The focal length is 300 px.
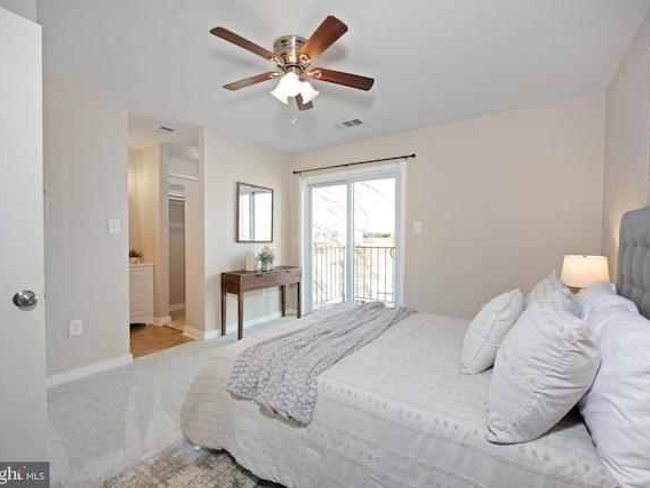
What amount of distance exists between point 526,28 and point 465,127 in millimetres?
1450

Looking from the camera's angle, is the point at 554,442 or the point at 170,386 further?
the point at 170,386

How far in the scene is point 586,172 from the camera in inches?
102

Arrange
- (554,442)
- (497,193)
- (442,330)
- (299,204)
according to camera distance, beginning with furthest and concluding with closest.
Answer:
1. (299,204)
2. (497,193)
3. (442,330)
4. (554,442)

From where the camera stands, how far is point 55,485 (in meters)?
1.48

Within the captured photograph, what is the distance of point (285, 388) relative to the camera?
4.27 feet

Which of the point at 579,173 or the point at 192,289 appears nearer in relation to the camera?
the point at 579,173

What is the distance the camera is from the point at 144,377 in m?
2.58

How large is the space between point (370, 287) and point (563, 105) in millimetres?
2860

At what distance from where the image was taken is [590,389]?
922 mm

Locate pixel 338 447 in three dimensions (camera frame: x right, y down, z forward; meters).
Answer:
(0.06, 0.80, 1.17)

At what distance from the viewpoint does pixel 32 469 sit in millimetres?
1259

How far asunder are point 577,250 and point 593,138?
3.27 feet

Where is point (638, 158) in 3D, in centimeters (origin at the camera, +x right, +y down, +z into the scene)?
(193, -53, 177)

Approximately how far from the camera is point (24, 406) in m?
1.25

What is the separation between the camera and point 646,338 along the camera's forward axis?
0.80 metres

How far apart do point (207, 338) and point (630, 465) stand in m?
3.56

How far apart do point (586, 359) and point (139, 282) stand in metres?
4.42

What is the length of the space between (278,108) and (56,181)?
1957mm

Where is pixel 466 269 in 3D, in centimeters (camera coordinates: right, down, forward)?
(155, 27, 320)

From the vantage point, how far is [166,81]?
2.51m

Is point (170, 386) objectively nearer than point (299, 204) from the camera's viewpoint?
Yes

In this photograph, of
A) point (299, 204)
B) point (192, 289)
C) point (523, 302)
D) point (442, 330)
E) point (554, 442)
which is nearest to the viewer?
point (554, 442)
